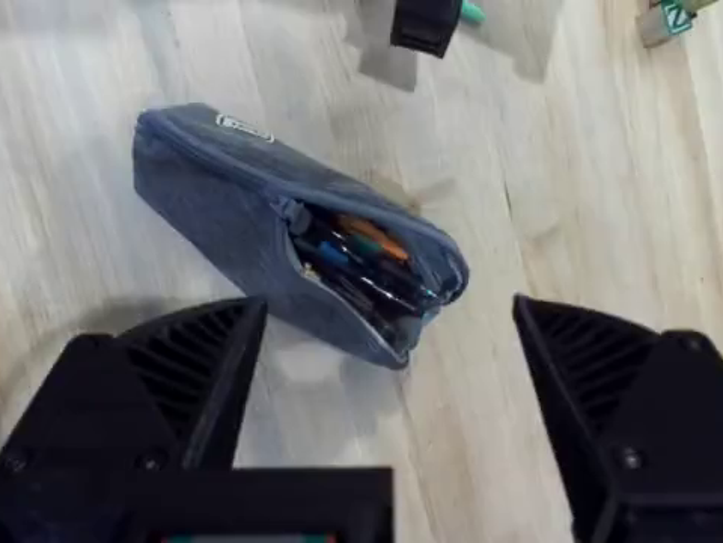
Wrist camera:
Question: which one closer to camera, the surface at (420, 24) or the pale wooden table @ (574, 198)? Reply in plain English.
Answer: Should be the surface at (420, 24).

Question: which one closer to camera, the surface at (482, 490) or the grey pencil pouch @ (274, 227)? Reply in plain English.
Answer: Should be the grey pencil pouch @ (274, 227).

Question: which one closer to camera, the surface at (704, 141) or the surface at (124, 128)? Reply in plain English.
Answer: Should be the surface at (124, 128).

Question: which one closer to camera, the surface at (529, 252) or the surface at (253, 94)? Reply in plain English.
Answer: Should be the surface at (253, 94).

